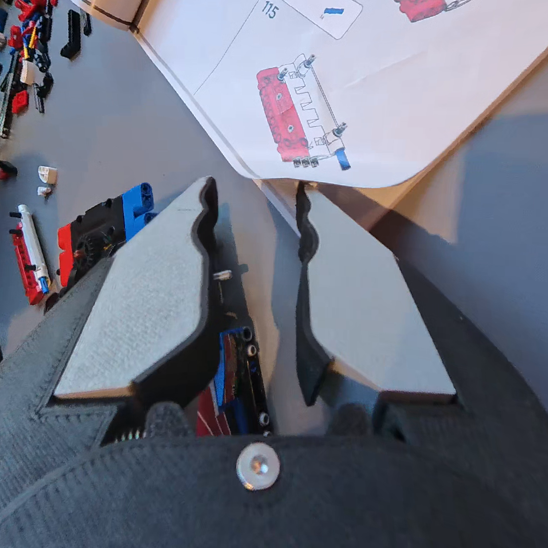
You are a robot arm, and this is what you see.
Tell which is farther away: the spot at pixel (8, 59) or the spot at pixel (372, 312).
spot at pixel (8, 59)
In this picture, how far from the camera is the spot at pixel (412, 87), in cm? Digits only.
13.8
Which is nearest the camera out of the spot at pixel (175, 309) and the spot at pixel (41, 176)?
spot at pixel (175, 309)
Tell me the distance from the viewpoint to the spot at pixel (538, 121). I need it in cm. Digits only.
11.9
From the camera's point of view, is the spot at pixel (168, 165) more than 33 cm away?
no
